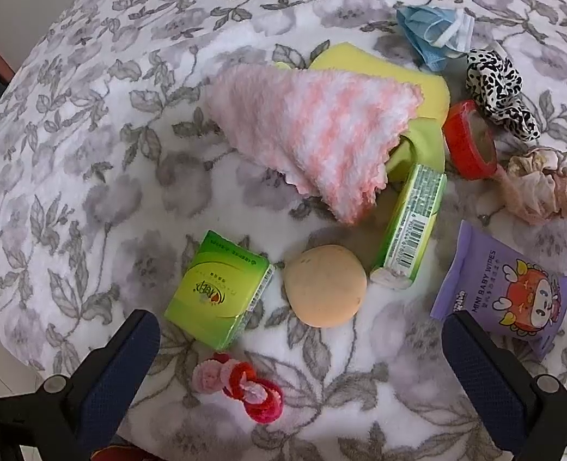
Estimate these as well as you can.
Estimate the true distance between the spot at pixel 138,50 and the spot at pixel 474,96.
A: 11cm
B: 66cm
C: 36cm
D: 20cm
C: 36cm
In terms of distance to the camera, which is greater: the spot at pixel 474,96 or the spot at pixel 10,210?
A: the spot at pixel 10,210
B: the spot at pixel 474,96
A: the spot at pixel 10,210
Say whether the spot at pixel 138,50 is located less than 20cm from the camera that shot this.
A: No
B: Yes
A: No
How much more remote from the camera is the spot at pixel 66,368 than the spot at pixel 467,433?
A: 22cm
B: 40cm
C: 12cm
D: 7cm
D: 7cm
